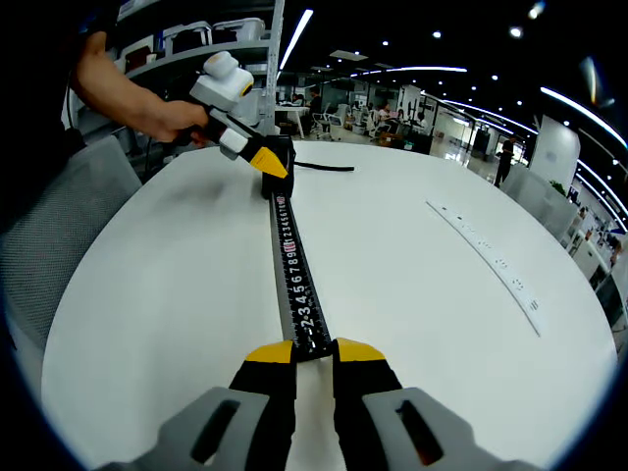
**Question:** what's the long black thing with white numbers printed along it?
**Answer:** a tape measure

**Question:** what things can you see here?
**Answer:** there's a round white table with a tape measure and a white power strip on it, two grippers, a hand, chairs, shelves and an office with people in the background.

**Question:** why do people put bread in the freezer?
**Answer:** freezing it keeps it from going stale or mouldy for much longer.

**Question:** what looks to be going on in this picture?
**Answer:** two grippers seem to be pulling out or holding a tape measure over the table.

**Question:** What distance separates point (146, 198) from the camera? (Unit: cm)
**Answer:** 28.2 centimeters

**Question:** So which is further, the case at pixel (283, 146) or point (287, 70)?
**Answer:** point (287, 70)

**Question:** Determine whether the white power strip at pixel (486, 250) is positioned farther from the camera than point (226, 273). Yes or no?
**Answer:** yes

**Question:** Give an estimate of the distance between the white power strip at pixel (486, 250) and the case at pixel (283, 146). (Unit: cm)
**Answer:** 33.6 centimeters

